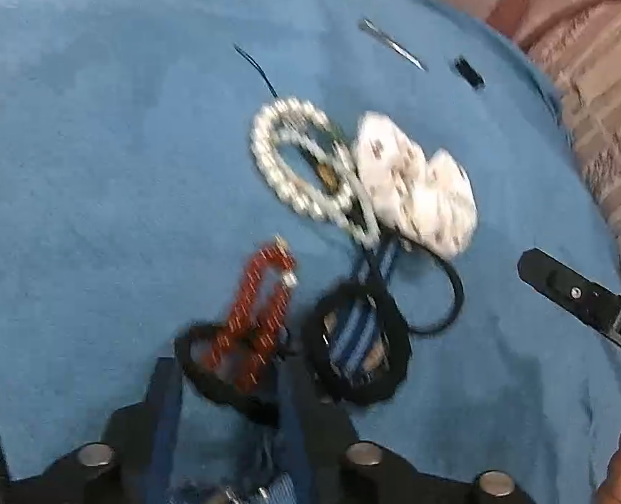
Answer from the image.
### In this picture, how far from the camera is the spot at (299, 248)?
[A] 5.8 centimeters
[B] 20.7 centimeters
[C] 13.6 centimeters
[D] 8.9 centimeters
[B]

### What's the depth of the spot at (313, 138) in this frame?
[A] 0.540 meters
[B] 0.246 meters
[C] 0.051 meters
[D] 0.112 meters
[B]

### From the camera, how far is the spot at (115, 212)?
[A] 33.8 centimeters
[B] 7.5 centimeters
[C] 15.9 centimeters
[C]

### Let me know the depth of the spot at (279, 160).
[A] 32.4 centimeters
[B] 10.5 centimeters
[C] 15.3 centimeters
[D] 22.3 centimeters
[D]

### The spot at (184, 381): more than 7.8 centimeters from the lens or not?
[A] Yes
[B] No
[A]

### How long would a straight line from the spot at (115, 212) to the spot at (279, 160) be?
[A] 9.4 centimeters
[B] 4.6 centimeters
[A]

